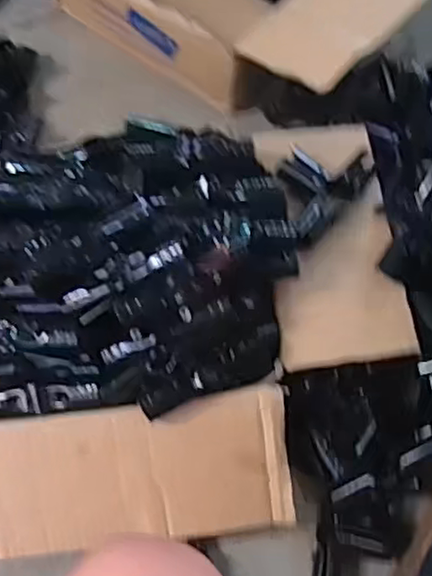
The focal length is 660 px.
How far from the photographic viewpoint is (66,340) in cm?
59.6

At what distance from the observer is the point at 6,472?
2.094 ft

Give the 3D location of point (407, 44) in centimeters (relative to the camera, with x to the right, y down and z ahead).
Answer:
(26.6, -33.8, 91.0)

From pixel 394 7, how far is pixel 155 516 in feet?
1.99

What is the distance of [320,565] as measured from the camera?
0.68 meters

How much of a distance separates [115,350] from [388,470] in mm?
297

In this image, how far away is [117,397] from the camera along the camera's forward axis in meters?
0.62

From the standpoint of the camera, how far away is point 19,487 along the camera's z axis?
639mm

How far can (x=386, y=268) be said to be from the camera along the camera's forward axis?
0.66 meters

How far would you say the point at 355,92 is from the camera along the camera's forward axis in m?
0.82

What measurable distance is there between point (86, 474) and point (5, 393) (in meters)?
0.11

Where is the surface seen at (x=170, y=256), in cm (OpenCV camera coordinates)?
(-4.1, -2.8, 58.4)

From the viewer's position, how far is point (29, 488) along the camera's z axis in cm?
64.0

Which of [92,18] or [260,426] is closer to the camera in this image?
[260,426]

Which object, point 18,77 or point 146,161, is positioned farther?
point 18,77

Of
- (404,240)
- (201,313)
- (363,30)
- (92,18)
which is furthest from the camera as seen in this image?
(92,18)

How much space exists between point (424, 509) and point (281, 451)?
0.19 meters

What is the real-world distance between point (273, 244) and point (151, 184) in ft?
0.47

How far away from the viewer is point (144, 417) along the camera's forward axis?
0.62 m

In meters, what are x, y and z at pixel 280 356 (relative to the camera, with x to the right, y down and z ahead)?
(0.063, 0.067, 0.641)

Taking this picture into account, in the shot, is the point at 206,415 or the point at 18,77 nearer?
the point at 206,415

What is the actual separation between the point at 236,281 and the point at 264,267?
1.50 inches

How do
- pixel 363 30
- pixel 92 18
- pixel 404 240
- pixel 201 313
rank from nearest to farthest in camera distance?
1. pixel 201 313
2. pixel 404 240
3. pixel 363 30
4. pixel 92 18
